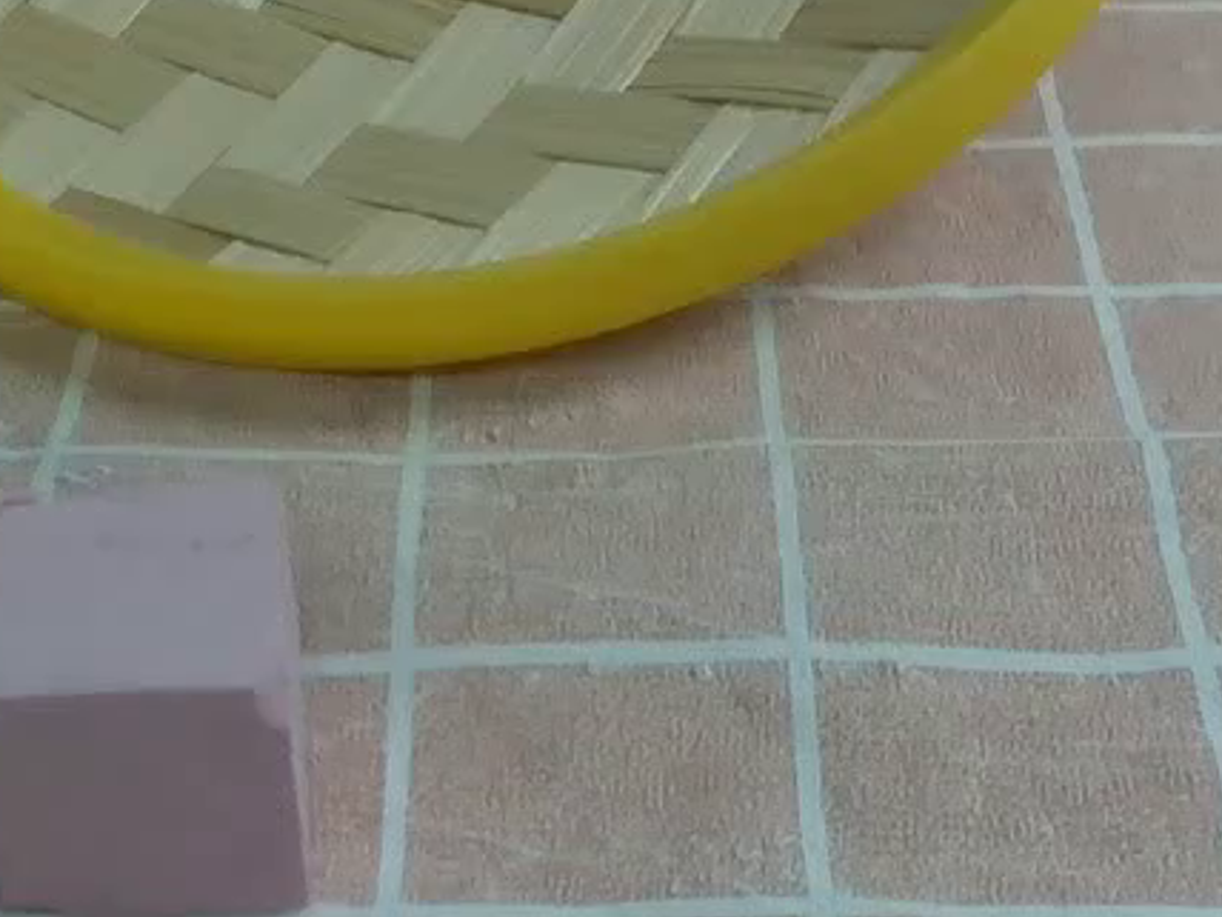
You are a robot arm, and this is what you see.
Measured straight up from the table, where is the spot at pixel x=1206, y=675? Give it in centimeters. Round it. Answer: Measured up from the table, the spot at pixel x=1206, y=675 is at 0cm.
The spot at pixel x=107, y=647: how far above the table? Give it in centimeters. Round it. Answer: The spot at pixel x=107, y=647 is 3cm above the table.
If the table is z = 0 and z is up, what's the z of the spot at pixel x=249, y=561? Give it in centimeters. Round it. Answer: Relative to the table, the height of the spot at pixel x=249, y=561 is 3cm.
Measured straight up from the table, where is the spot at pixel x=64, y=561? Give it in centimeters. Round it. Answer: The spot at pixel x=64, y=561 is 3cm above the table.
